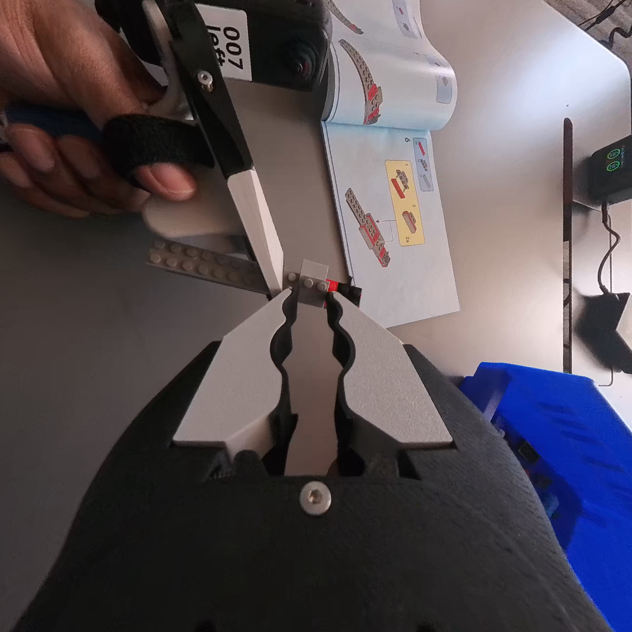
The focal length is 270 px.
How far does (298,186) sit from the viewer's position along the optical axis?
0.233 metres

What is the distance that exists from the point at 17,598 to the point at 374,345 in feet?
0.858

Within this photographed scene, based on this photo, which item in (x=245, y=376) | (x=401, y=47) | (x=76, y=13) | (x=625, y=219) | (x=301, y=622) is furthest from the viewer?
(x=625, y=219)

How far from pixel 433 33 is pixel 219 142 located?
0.338 meters

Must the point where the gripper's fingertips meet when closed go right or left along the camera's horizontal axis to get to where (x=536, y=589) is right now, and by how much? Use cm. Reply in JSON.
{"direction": "right", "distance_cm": 3.6}

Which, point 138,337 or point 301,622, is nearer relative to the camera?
point 301,622

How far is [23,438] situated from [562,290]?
1.813 ft

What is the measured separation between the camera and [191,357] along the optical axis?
0.647ft

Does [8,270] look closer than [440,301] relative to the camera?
Yes

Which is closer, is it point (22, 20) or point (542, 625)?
point (542, 625)

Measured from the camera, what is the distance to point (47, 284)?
171mm

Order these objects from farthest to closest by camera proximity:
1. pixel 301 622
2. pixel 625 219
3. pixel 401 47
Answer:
pixel 625 219 → pixel 401 47 → pixel 301 622

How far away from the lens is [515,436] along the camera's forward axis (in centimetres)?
30.7

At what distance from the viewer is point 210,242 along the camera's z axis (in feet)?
0.550

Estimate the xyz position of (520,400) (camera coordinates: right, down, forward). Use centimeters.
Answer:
(20.0, 8.3, 26.0)

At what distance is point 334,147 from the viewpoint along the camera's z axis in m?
0.244

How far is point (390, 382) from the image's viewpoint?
0.265ft

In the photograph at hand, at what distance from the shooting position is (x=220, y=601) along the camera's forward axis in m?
0.039

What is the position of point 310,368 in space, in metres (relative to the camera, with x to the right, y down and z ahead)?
(-0.005, 0.045, 0.228)

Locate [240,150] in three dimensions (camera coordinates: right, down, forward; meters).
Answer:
(-0.035, -0.076, 0.123)

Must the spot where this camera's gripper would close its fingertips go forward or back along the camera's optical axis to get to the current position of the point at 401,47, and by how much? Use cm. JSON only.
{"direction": "forward", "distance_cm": 9.3}

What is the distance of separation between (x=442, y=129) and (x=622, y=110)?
399 millimetres

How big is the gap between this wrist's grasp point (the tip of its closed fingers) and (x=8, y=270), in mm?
190

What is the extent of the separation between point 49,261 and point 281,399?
198 mm

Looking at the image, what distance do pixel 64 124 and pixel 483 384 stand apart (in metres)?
0.334

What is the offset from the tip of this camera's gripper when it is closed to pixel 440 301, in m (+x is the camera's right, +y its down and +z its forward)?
(0.133, -0.001, 0.127)

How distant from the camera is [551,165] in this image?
35.7 centimetres
